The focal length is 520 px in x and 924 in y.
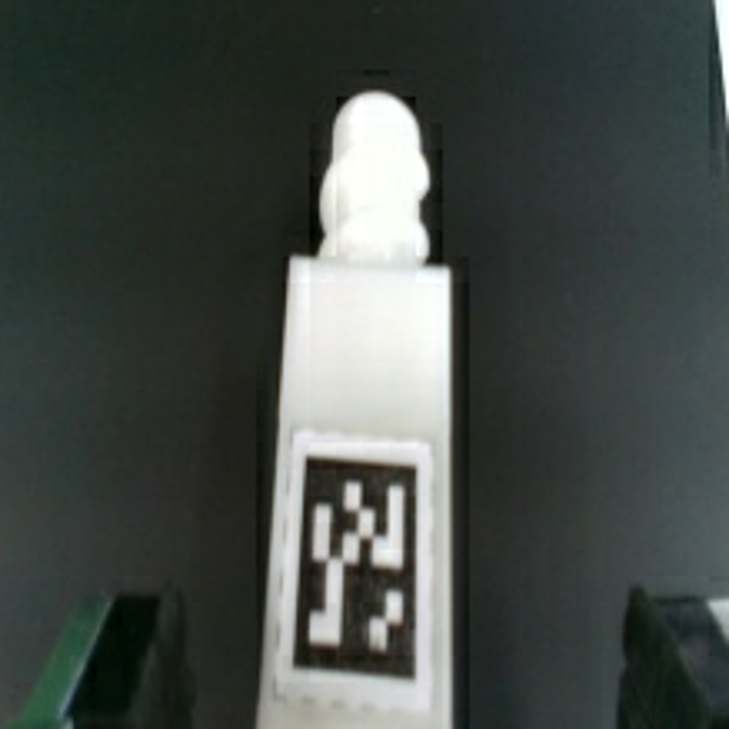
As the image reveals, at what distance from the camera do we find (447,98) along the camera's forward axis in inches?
5.55

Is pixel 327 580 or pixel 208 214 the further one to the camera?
pixel 208 214

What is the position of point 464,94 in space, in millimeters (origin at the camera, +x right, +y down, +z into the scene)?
(27, -41, 141)

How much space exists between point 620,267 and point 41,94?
157 mm

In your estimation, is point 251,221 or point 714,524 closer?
point 714,524

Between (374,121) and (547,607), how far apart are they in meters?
0.07

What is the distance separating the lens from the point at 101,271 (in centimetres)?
13.5

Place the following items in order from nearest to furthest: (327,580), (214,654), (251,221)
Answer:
(327,580) → (214,654) → (251,221)

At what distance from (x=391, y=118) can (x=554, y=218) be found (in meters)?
0.05

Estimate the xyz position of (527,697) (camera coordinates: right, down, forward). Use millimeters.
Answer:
(34, 39, 110)

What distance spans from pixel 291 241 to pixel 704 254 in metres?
0.10

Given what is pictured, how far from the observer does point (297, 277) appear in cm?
10.0

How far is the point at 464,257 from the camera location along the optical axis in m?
0.13

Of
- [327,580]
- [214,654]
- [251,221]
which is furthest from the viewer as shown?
[251,221]

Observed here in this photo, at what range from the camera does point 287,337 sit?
97 mm

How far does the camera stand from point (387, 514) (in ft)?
0.29

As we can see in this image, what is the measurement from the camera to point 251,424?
0.410ft

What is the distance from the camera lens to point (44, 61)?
5.89 inches

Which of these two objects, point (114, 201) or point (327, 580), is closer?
point (327, 580)

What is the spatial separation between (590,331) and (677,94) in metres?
0.05

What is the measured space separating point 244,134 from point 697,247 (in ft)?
0.38

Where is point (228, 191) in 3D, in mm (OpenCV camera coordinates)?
(-36, -26, 138)

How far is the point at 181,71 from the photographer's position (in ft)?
0.48
